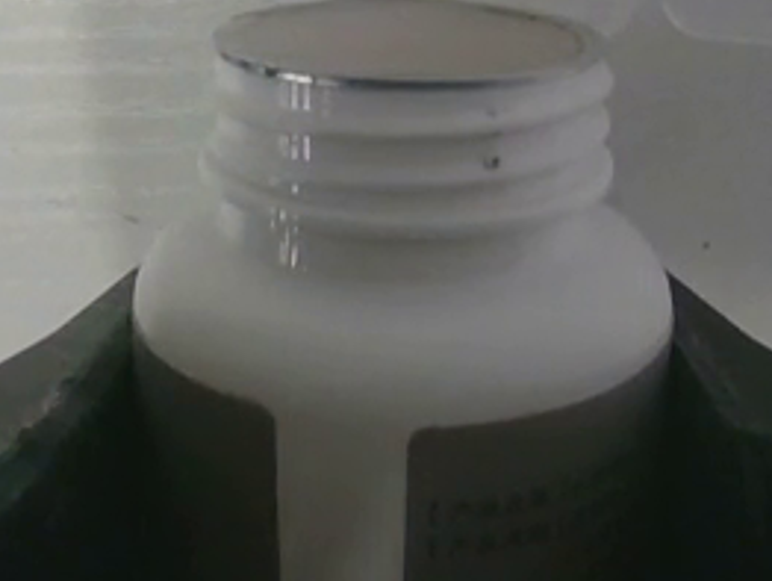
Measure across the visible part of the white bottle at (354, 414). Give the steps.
True size ≈ 4.4 cm
Edge pixels: (148, 414), (655, 414)
Apparent size = 655 − 148 = 507 px
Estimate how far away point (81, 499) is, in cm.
8.8
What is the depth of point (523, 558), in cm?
9.3
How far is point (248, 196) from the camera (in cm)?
9.3
